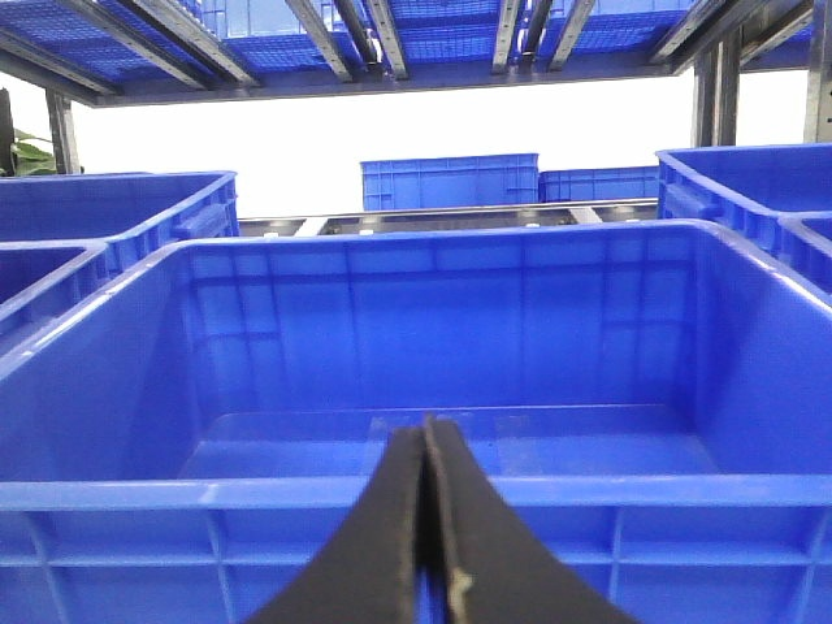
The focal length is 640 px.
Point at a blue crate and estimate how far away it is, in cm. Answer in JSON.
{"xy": [469, 181], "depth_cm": 153.8}
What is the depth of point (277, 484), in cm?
22.6
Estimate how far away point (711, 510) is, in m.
0.214
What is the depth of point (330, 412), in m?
0.562
